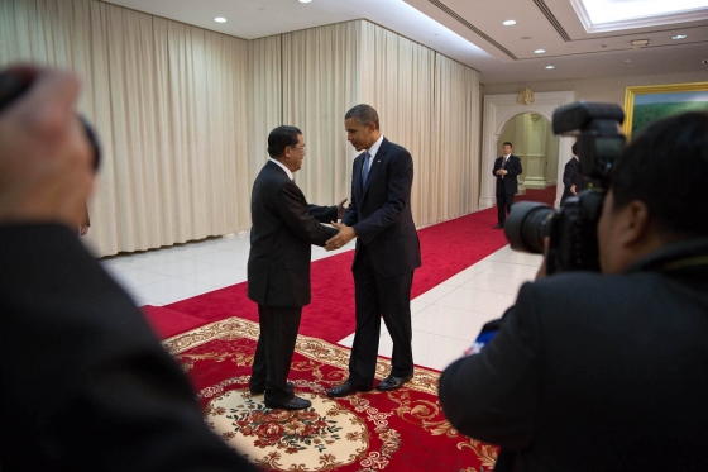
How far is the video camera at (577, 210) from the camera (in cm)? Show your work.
Edges: (584, 102), (548, 274)
True size ~ 29.9 cm
Apparent size = sqrt((584 - 548)**2 + (274 - 102)**2) = 176 px
Focal length ~ 510 px
Distance = focal length * true size / apparent size = 510 * 29.9 / 176 = 86.6 cm
